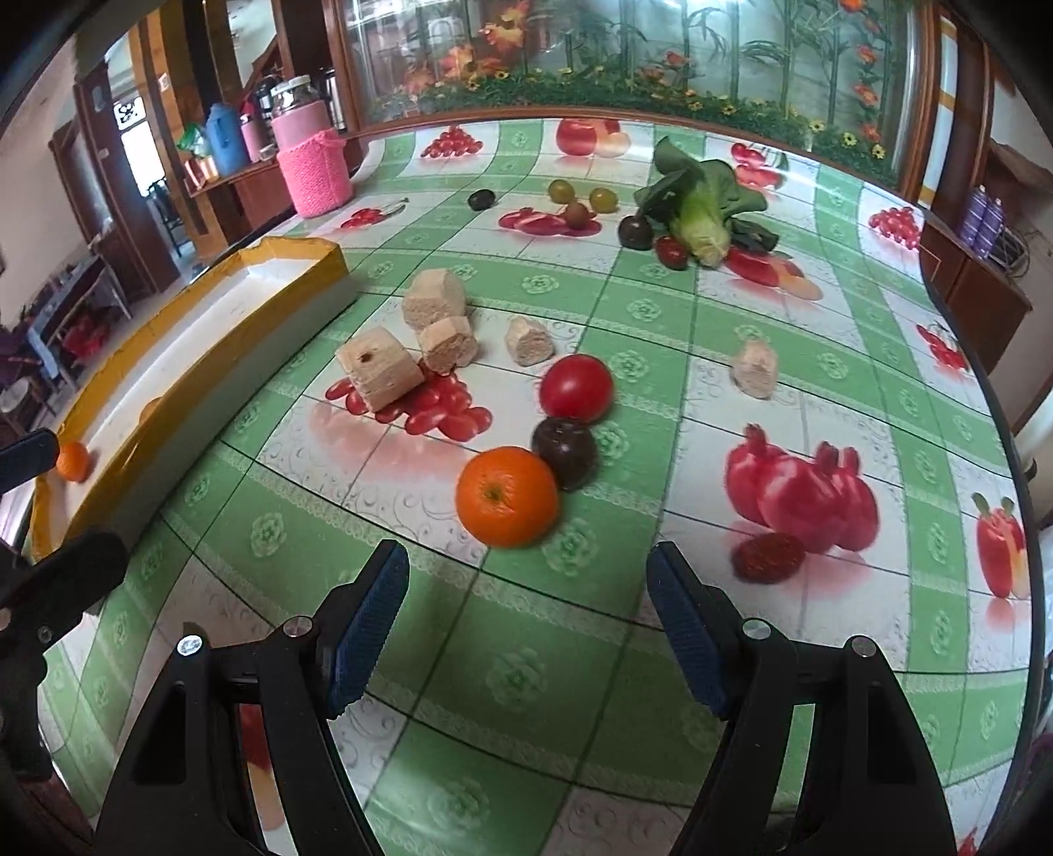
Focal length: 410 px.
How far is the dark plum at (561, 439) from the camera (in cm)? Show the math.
True size ~ 2.8 cm
Edges: (545, 418), (591, 479)
Apparent size = sqrt((591 - 545)**2 + (479 - 418)**2) = 76 px
Depth = focal length * true size / apparent size = 410 * 2.8 / 76 = 15.1 cm
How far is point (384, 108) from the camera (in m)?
0.972
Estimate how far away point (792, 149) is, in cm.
69.5
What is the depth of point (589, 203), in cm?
32.7
